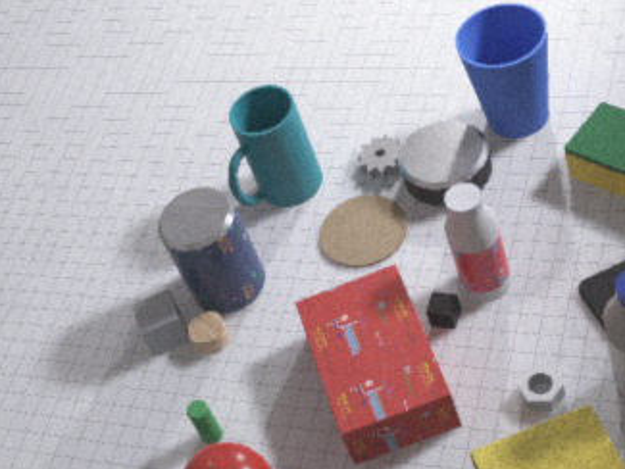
depth to the surface at <397, 320> (centimeters): 119
line length the bottle @ <475, 245> to the block @ <160, 323> (centimeters): 30
camera depth of the surface at <306, 260> (centimeters): 132
3D dist the surface at <329, 293> to the surface at <306, 260> (centimeters): 10
the surface at <375, 143> distance from viewpoint (centimeters): 137
distance camera to the bottle @ <475, 245> (centimeters): 118
